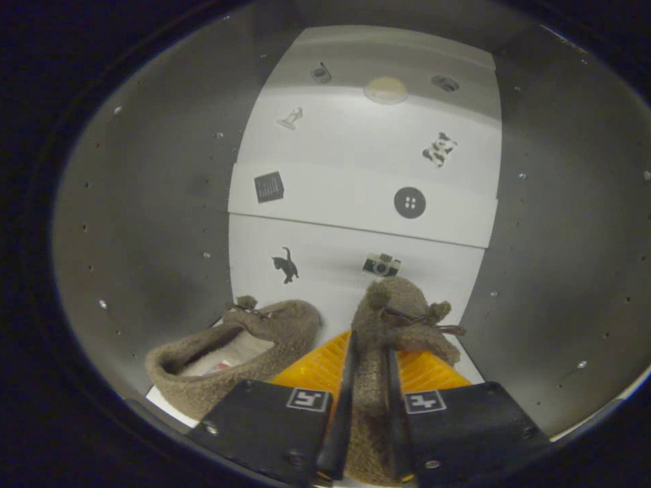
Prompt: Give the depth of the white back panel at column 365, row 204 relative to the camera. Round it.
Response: 24 centimetres or so.

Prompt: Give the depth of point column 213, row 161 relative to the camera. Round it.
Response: 21 centimetres or so.

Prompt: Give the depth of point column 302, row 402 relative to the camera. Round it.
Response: 6 centimetres or so.

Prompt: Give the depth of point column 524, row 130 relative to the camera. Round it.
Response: 13 centimetres or so.

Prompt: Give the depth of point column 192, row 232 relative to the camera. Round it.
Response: 21 centimetres or so.

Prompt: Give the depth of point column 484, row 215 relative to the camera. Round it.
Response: 21 centimetres or so.

